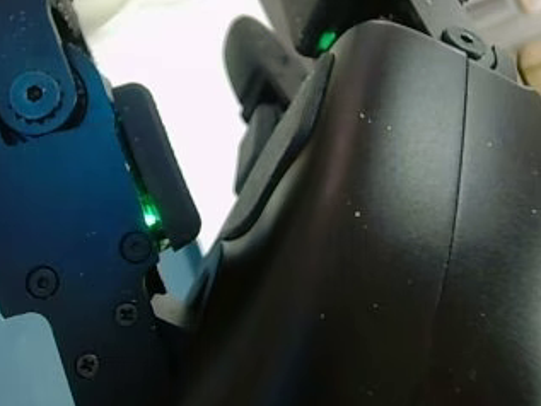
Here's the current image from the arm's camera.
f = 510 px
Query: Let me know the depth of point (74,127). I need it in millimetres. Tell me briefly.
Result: 68 millimetres from the camera.
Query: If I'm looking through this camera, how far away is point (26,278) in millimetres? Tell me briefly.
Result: Depth: 66 millimetres.
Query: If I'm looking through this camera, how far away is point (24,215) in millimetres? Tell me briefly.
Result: Somewhere near 66 millimetres.
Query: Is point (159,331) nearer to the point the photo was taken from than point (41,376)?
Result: yes
